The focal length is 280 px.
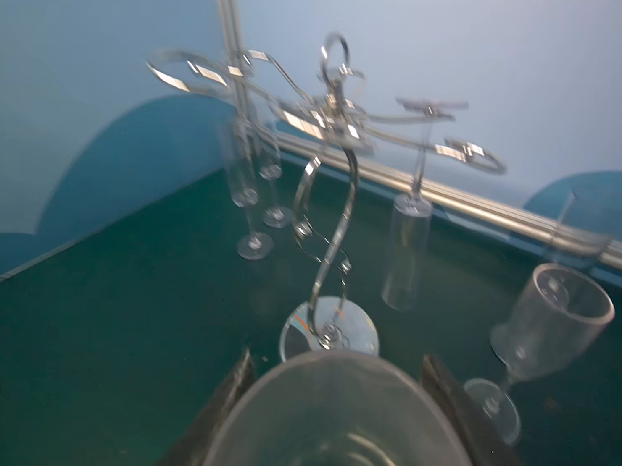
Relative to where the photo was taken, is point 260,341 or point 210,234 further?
point 210,234

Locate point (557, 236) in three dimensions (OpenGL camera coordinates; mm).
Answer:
(271, -4, -293)

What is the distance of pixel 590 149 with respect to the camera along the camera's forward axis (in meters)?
0.413

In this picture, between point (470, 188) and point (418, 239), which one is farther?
point (470, 188)

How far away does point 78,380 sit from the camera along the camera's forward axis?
419 mm

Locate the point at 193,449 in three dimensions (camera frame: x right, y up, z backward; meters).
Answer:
(-0.024, -0.041, -0.064)

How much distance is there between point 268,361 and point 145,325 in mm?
208

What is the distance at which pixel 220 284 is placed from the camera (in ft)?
1.723

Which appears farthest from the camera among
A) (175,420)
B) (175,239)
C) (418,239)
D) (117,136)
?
(117,136)

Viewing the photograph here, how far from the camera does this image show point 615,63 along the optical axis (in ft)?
1.141

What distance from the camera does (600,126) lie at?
1.287ft

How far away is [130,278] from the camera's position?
1.800 ft

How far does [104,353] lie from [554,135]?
2.511 feet

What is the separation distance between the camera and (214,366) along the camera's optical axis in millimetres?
418

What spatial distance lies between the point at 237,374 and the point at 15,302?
25.38 inches

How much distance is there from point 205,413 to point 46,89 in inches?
28.89

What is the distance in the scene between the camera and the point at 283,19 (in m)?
0.650
